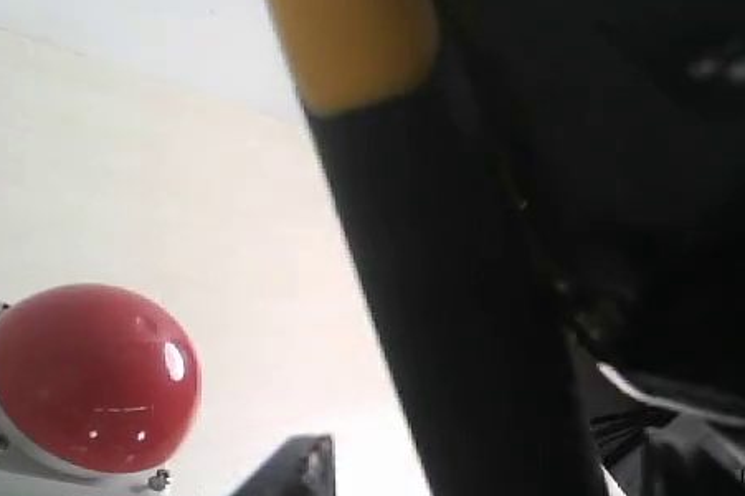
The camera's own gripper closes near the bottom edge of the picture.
The axial distance from the jaws to the red button is 0.19 m.
To bring the tool in line with the red button, nudge it left.
